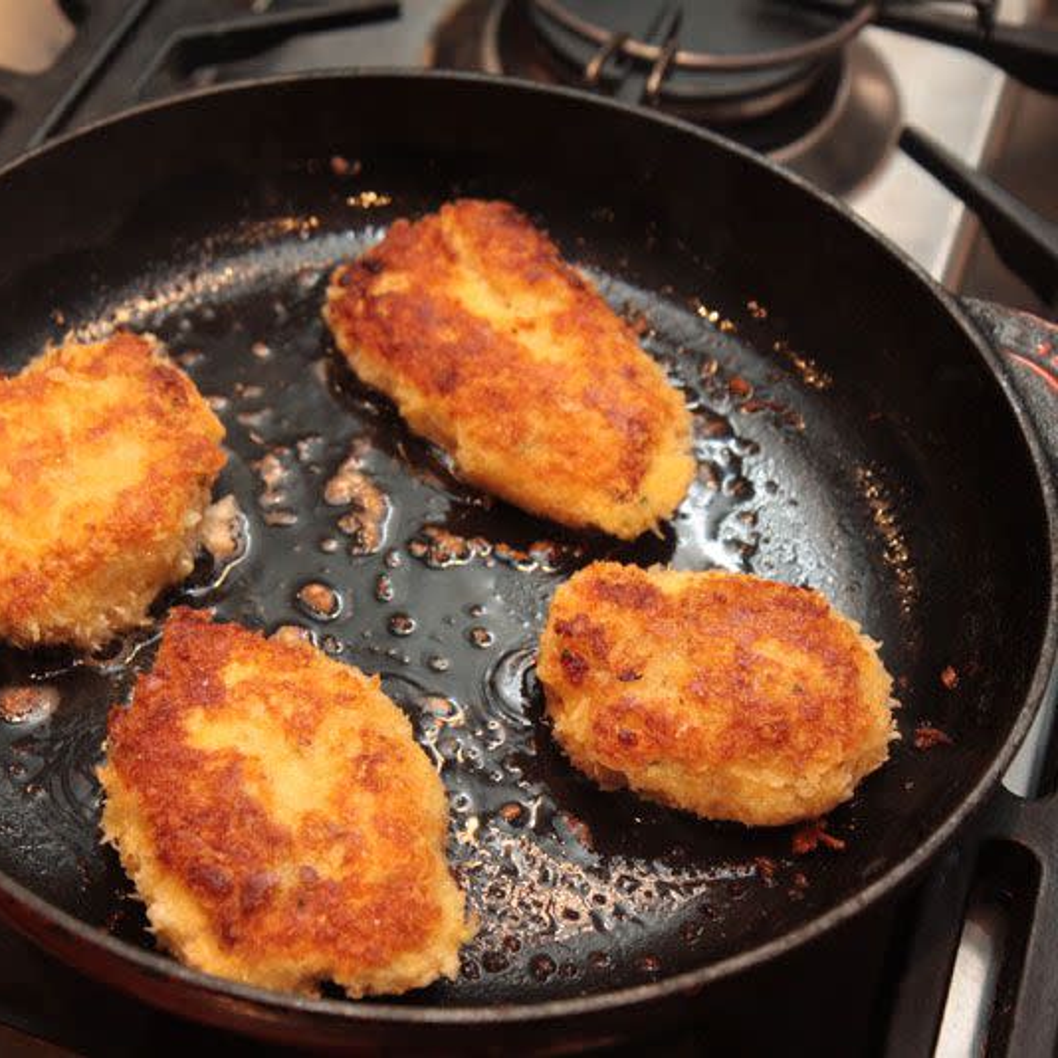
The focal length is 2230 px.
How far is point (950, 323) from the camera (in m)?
0.504
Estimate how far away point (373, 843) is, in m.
0.440
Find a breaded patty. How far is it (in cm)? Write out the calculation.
Location: (282, 817)
Endpoints: (155, 662), (417, 987)
Span in the image = √((417 − 155)² + (987 − 662)²) = 417 px
Physical span ≈ 8.3 cm
Depth = focal length × physical span ÷ span in the image = 2230 × 8.3 ÷ 417 = 44.4 cm
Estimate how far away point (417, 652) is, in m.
0.491
